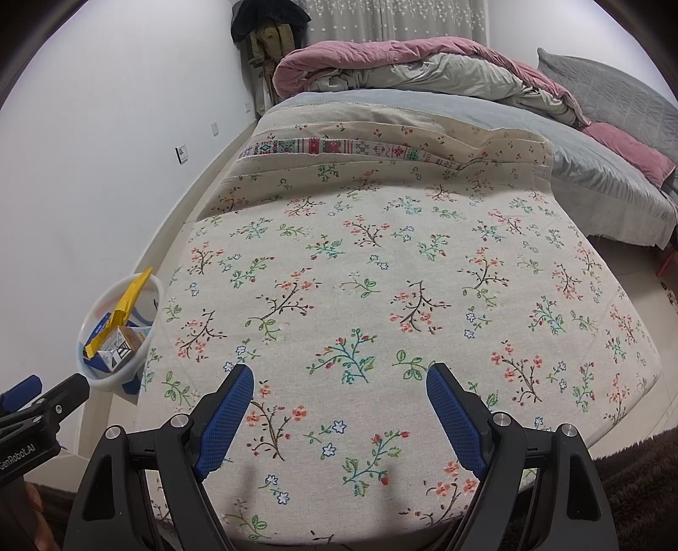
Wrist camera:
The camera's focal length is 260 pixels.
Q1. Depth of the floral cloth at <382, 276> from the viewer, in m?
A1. The camera is 0.248 m from the floral cloth at <382, 276>.

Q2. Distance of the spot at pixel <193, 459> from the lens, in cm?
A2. Depth: 5.7 cm.

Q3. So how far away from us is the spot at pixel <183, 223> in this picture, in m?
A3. Somewhere near 0.990 m.

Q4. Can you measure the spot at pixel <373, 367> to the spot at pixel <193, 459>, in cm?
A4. Roughly 14.9 cm.

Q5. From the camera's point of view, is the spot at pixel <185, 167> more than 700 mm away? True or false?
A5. true

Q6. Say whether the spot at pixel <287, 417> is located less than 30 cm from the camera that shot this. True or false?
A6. true

